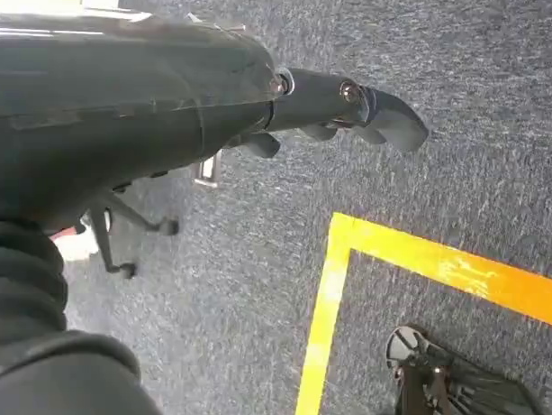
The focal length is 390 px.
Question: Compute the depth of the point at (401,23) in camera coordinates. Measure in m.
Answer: 0.614 m

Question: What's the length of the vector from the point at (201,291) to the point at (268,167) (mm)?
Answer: 381 mm

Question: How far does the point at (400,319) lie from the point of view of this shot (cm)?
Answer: 58.3 cm

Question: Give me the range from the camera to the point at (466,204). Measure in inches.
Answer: 20.5 in

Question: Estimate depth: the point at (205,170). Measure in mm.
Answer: 1001 mm

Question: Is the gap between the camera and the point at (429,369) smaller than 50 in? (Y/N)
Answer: Y

